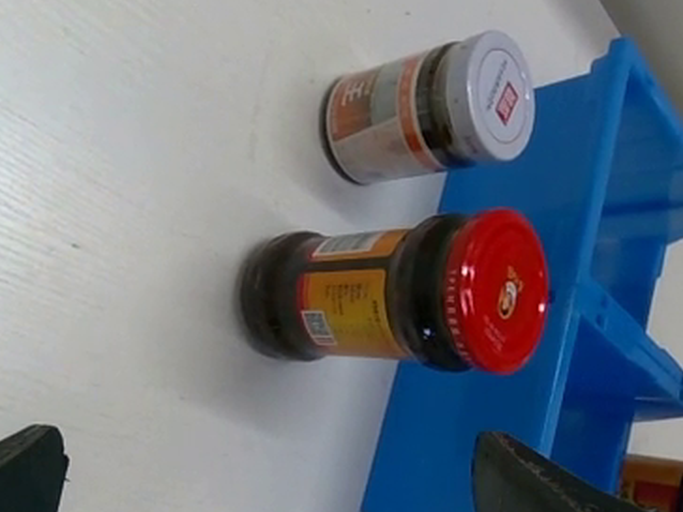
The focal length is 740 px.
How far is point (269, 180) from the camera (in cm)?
38.1
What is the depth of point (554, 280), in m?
0.389
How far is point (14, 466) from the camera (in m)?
0.126
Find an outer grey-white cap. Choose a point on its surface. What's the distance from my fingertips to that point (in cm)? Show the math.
Where the fingertips would meet: pixel (263, 446), depth ≈ 14.9 cm
Outer grey-white cap: pixel (488, 83), depth ≈ 34.6 cm
Ahead = object depth - fingertip depth = 34.6 - 14.9 = 19.7 cm
Right of the fingertips ≈ 9.9 cm
Down from the fingertips ≈ -14.9 cm
Total distance = sqrt(ahead^2 + right^2 + down^2) = sqrt(19.7^2 + 9.9^2 + (-14.9)^2) = 26.6 cm
